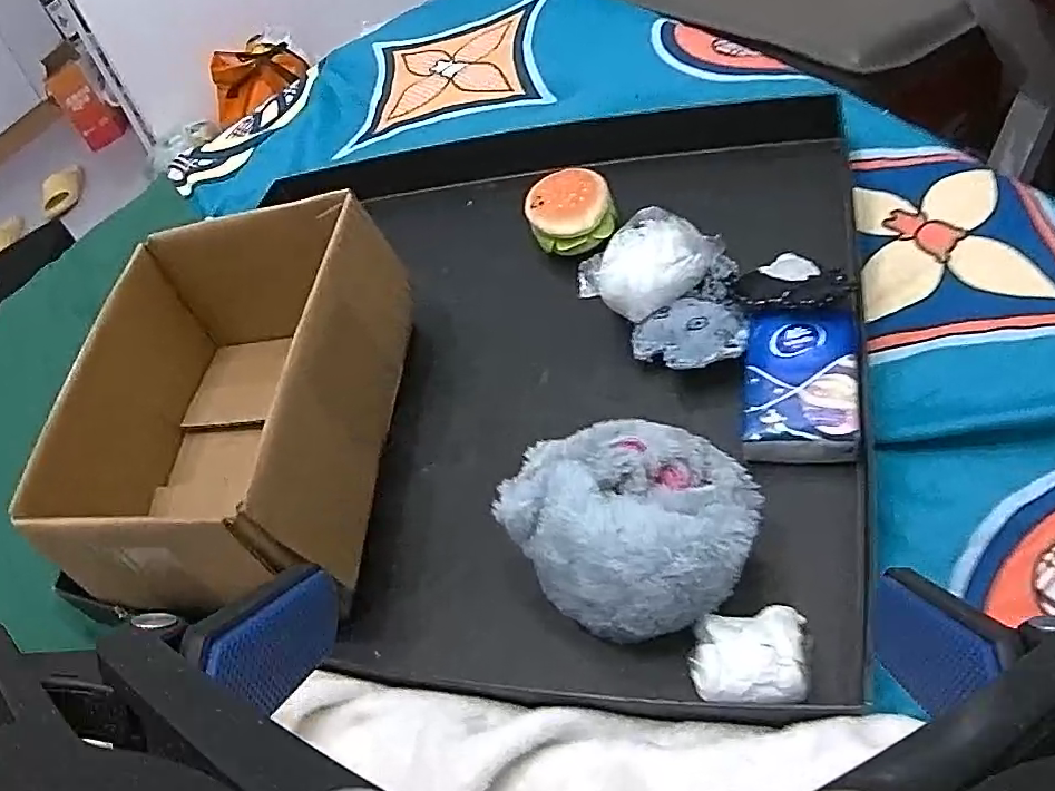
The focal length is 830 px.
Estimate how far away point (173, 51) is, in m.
1.433
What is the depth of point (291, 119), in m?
0.716
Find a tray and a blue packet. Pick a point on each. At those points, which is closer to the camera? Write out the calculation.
Tray: at (511, 362), depth ≈ 44.5 cm
Blue packet: at (802, 362), depth ≈ 36.7 cm
Depths: 36.7 < 44.5
Answer: blue packet
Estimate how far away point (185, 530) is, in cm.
29.4
